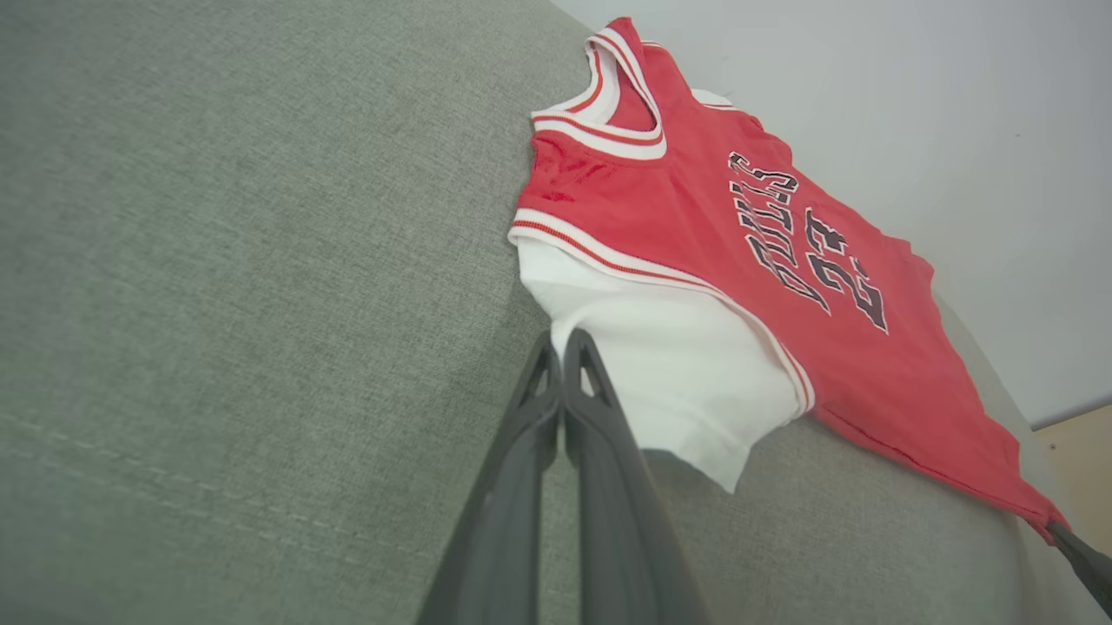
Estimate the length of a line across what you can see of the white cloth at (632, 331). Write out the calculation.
Physical size ≈ 13.0 cm
Edge pixels: (521, 237), (759, 439)
Size in pixels = √((759 - 521)² + (439 - 237)²) = 312 px
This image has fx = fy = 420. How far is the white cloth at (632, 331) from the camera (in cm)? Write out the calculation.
Distance from the camera = focal length × physical size / size in pixels = 420 × 13.0 / 312 = 17.5 cm
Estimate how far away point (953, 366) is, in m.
0.331
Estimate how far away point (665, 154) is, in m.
0.259
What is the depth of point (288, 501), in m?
0.111
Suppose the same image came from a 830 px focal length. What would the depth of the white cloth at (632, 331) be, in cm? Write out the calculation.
Distance from the camera = focal length × physical size / size in pixels = 830 × 13.0 / 312 = 34.6 cm
